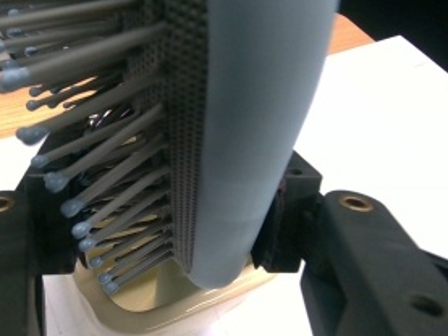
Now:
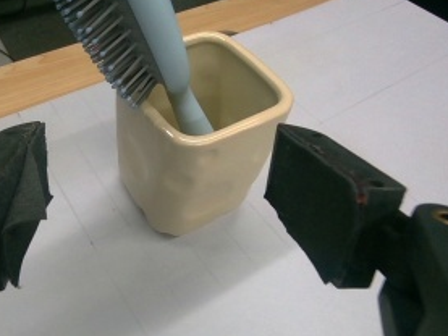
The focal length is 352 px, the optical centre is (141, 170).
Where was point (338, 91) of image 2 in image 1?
[346, 169]
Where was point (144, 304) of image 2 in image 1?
out of view
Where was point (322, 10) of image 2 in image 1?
[339, 60]
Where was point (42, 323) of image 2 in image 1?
out of view
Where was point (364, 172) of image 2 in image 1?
on the gripper
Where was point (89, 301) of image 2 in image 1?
out of view
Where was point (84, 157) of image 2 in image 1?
hidden
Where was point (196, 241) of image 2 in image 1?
out of view
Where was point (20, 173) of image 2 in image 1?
on the gripper
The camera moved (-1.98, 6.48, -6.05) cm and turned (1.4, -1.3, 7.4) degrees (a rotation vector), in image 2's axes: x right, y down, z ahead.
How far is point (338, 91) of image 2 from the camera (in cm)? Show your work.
Same point in image 1: (346, 169)
Lens distortion: small
With the camera's turn undone = (346, 169) rotated by (-1.4, 1.3, -7.4) degrees = (355, 150)
Shift in y = 150 - 91 = 59 px
Pixels from centre = 150 - 170 = -20 px
Depth = (focal length * move down - pixels from centre * move ahead) / shift = (352 * 6.48 - (-20) * (-6.05)) / 59 = (2280.96 - 121) / 59 = 2159.96 / 59 = 36.6 cm
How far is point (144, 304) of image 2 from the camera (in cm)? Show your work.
Same point in image 1: out of view, so can't triangulate
Depth ≈ 22.8 cm
